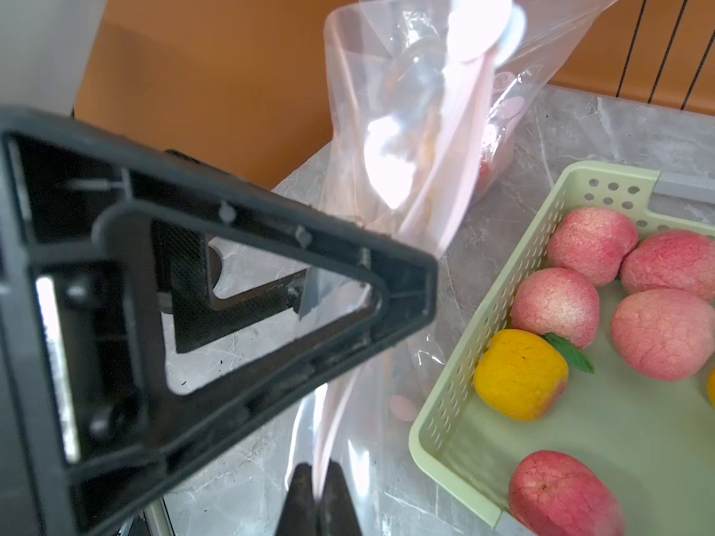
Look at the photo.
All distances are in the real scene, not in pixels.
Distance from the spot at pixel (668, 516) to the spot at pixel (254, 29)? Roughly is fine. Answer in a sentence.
The direct distance between the spot at pixel (254, 29) and the spot at pixel (668, 516) works out to 644 mm.
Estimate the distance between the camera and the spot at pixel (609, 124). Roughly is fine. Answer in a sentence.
The spot at pixel (609, 124) lies at roughly 494 mm from the camera.
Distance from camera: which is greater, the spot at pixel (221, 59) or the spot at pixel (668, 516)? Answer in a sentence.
Measured from the camera, the farther of the spot at pixel (221, 59) and the spot at pixel (668, 516) is the spot at pixel (221, 59).
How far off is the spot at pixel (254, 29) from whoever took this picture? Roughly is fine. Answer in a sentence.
Seen from the camera, the spot at pixel (254, 29) lies at a depth of 515 mm.
